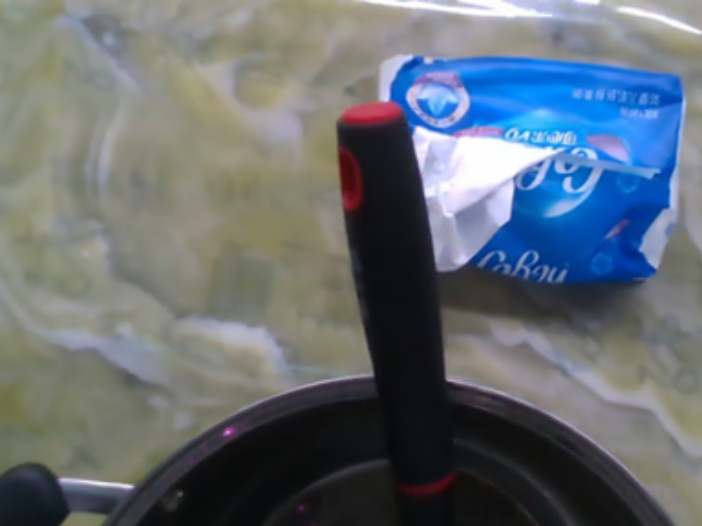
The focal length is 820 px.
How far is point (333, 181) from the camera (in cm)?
42.5
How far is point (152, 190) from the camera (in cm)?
42.0
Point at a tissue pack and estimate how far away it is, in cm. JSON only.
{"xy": [580, 119], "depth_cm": 39.4}
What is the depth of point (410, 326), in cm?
25.2
